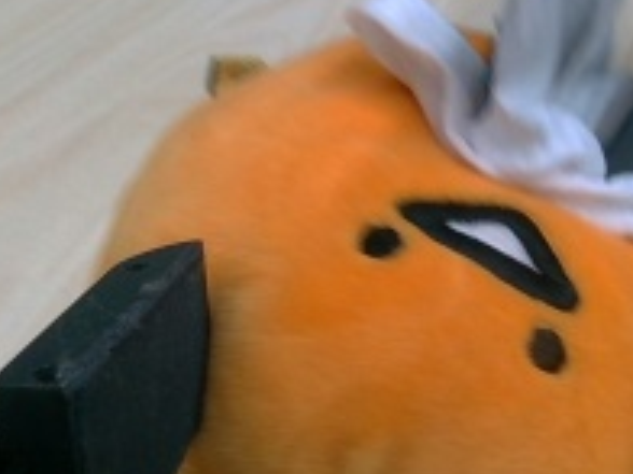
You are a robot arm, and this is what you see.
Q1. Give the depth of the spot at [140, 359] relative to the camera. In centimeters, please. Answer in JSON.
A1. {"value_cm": 8}

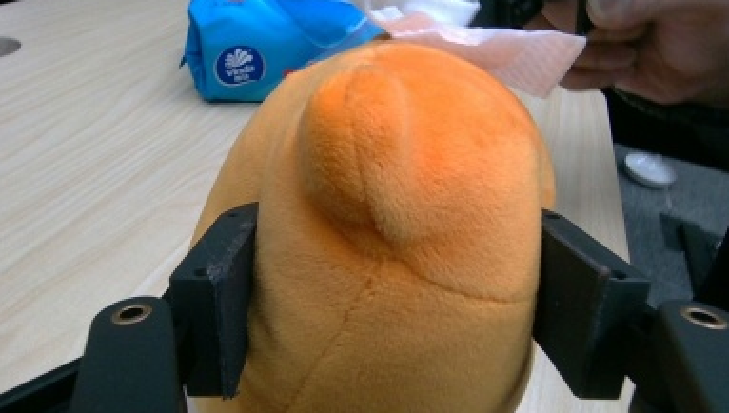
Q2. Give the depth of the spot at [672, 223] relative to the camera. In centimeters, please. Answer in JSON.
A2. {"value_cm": 128}

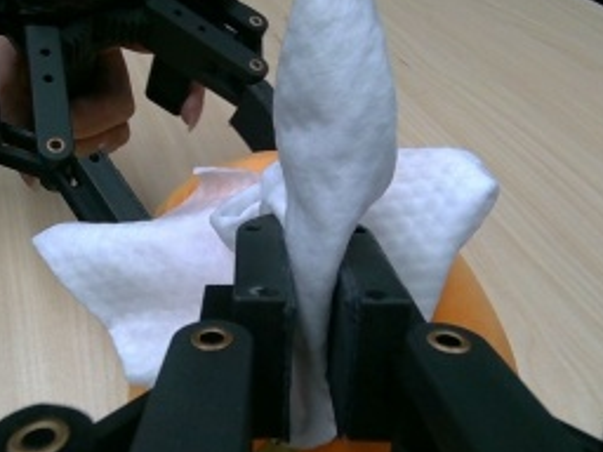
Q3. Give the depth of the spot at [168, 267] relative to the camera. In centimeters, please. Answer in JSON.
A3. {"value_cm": 10}

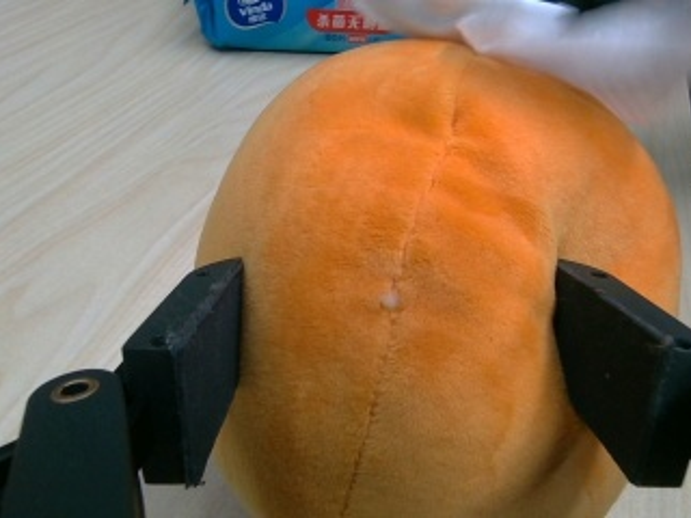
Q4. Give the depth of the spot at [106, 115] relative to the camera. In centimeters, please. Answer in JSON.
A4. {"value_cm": 25}

